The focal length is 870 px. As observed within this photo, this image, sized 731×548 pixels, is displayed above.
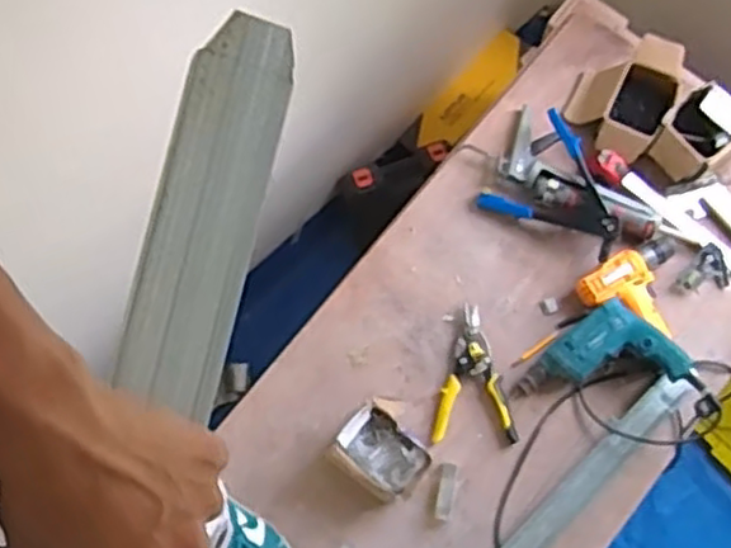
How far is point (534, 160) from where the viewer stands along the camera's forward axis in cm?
148.4

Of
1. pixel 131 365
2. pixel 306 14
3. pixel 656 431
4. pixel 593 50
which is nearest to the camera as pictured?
pixel 131 365

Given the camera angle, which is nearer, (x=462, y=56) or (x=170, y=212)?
(x=170, y=212)

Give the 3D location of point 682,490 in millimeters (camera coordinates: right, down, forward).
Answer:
(779, 532, 2119)

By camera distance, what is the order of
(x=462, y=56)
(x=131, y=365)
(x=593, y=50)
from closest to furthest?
(x=131, y=365)
(x=593, y=50)
(x=462, y=56)

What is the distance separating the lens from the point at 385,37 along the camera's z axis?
1.923 metres

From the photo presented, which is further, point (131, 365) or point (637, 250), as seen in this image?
point (637, 250)

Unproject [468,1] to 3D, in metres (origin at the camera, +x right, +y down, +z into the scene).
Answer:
(0.229, -0.603, 1.920)

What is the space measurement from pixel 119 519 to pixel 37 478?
0.132ft

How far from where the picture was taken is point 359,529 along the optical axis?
54.83 inches

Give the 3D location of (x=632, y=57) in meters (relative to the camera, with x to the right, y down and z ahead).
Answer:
(0.468, -0.379, 1.510)

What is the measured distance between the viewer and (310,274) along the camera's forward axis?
212.9 centimetres

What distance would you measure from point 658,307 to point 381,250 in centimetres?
47.7

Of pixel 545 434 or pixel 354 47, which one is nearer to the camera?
pixel 545 434

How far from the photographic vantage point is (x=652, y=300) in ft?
4.658

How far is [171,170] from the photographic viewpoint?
42.5 centimetres

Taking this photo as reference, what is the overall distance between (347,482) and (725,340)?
0.680m

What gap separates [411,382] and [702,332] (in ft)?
1.642

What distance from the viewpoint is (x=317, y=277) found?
2132 millimetres

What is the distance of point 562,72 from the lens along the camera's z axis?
1.586 meters

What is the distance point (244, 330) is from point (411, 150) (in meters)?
0.614

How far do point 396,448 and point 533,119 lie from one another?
2.132 ft

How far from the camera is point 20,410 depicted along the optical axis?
0.345 meters
